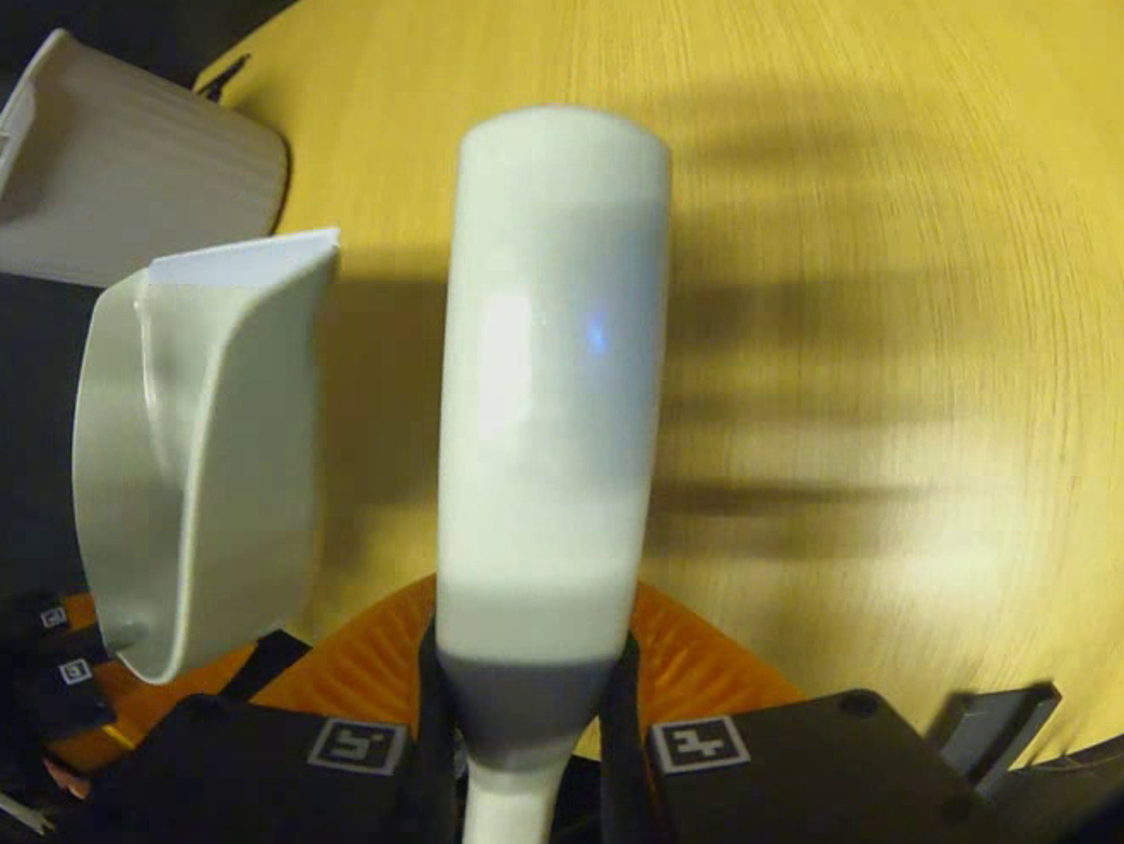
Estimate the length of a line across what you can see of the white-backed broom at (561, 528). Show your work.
Actual size ≈ 3.8 cm
Edge pixels: (437, 522), (644, 533)
Apparent size = √((644 - 437)² + (533 - 522)²) = 207 px
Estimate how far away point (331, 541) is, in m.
0.344
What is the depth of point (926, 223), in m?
0.182
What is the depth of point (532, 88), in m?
0.311
